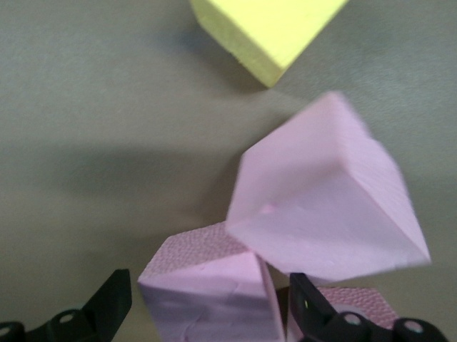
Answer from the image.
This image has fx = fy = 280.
Q: How far across, left or right, is the yellow cube at (264, 28) from the jaws?
A. left: 0.024 meters
B. right: 0.024 meters
A: B
Q: From where this photo was taken, how far away is the yellow cube at (264, 28)?
A. 0.110 meters
B. 0.061 meters
A: A
Q: To aim the TCP right at the yellow cube at (264, 28), is that up or down in the image?
A. down
B. up
A: B
